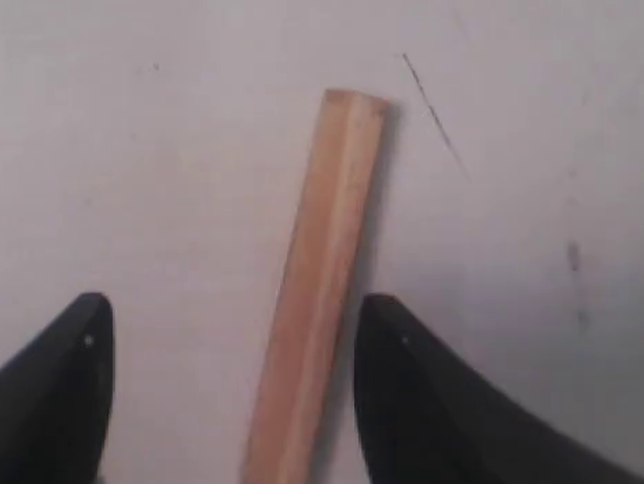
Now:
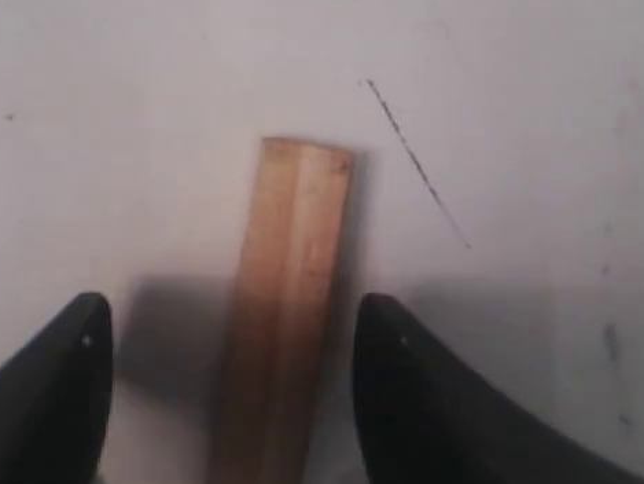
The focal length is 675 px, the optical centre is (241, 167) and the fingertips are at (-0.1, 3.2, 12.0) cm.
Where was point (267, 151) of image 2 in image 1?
[327, 97]
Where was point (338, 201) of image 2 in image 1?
[374, 130]
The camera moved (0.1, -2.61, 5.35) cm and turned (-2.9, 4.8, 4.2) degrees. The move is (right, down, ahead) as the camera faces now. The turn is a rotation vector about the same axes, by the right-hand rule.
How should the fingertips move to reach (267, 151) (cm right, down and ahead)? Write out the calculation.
Same point in image 1: (327, 97)
Lens distortion: small
Without the rotation = (327, 97) rotated by (2.9, -4.8, -4.2) degrees = (264, 59)
Disparity in y = 59 - 151 = -92 px
Pixels from centre = 59 - 167 = -108 px
Depth = (focal length * move down - pixels from centre * move ahead) / disparity = (675 * (-2.61) - (-108) * 5.35) / (-92) = (-1761.75 - (-577.8)) / (-92) = -1183.95 / (-92) = 12.9 cm
Right of the camera = (x - centre x) * depth / focal length = (267 - 241) * 12.9 / 675 = 0.5 cm
Down from the camera = (y - centre y) * depth / focal length = (151 - 167) * 12.9 / 675 = -0.3 cm
Offset = (right, down, depth) - fingertips = (0.5, -0.3, 12.9) - (-0.1, 3.2, 12.0) = (0.6, -3.5, 0.9) cm
Would the fingertips close on that exact spot? no
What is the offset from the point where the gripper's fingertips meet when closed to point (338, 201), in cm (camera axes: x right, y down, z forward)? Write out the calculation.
Same point in image 1: (374, 130)
Lens distortion: small
Without the rotation = (374, 130) rotated by (2.9, -4.8, -4.2) degrees = (312, 89)
Disparity in y = 89 - 201 = -112 px
Pixels from centre = 89 - 167 = -78 px
Depth = (focal length * move down - pixels from centre * move ahead) / disparity = (675 * (-2.61) - (-78) * 5.35) / (-112) = (-1761.75 - (-417.3)) / (-112) = -1344.45 / (-112) = 12.0 cm
Right of the camera = (x - centre x) * depth / focal length = (338 - 241) * 12.0 / 675 = 1.7 cm
Down from the camera = (y - centre y) * depth / focal length = (201 - 167) * 12.0 / 675 = 0.6 cm
Offset = (right, down, depth) - fingertips = (1.7, 0.6, 12.0) - (-0.1, 3.2, 12.0) = (1.8, -2.6, 0.0) cm
Would the fingertips close on that exact spot? no
